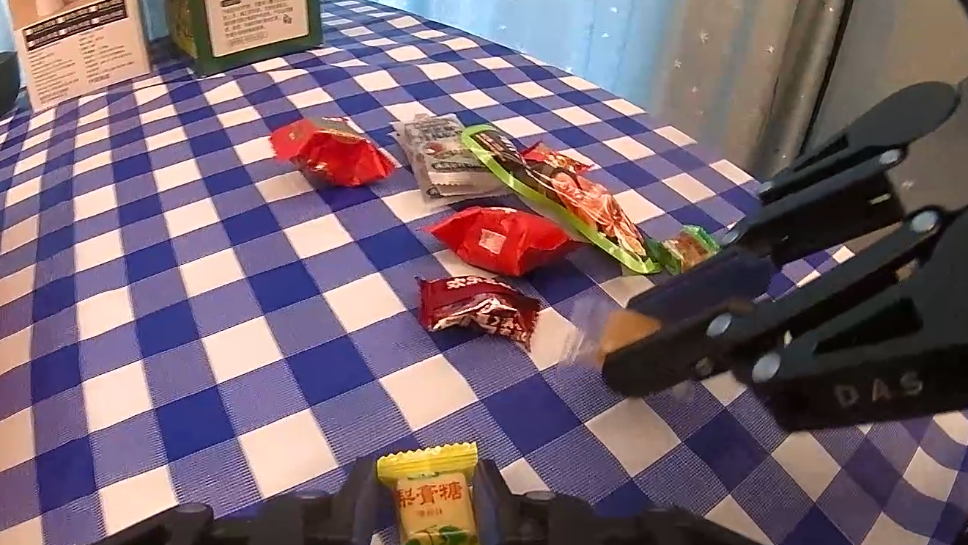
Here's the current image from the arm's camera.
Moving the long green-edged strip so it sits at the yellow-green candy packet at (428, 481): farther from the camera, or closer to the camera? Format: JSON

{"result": "closer"}

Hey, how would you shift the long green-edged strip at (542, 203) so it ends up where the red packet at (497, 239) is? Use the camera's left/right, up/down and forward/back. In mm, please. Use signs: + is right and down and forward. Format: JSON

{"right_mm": -25, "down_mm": 22, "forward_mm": -21}

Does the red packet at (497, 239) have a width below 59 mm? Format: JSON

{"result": true}

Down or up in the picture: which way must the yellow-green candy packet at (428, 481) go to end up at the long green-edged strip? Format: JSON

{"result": "up"}

